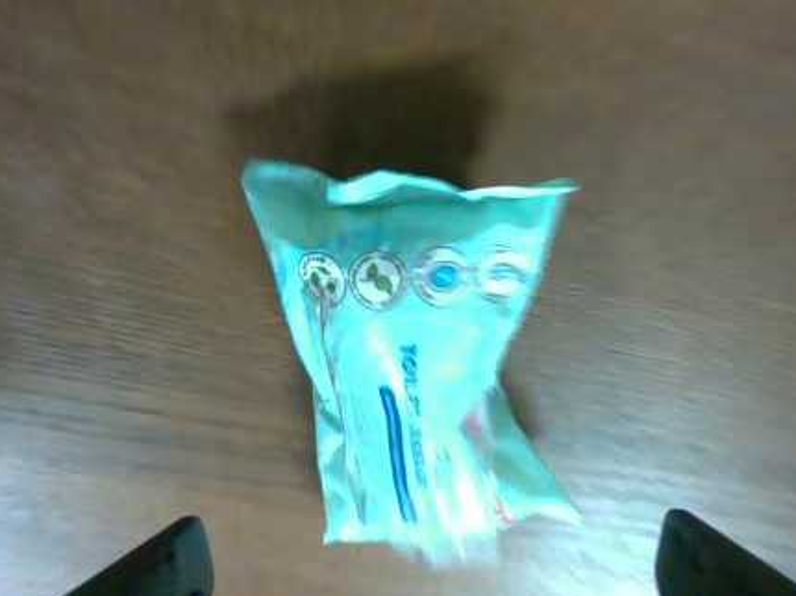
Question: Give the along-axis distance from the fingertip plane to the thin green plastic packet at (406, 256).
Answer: 6.6 centimeters.

